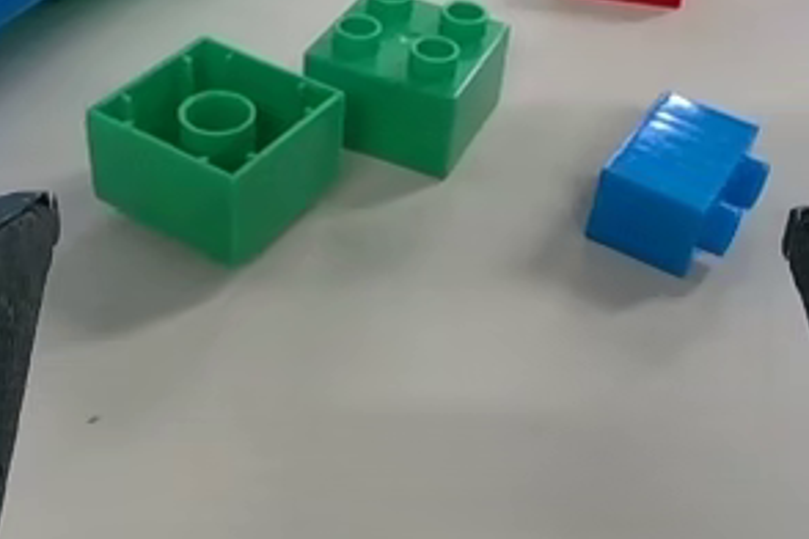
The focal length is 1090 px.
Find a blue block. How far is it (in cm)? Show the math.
Position in the image: (675, 191)
Endpoints: (614, 157), (743, 212)
Size in pixels = √((743 − 614)² + (212 − 157)²) = 140 px
True size ≈ 2.4 cm
Depth = focal length × true size ÷ size in pixels = 1090 × 2.4 ÷ 140 = 18.7 cm
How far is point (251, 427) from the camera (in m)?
0.158
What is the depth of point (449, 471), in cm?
15.3
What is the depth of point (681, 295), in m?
0.185
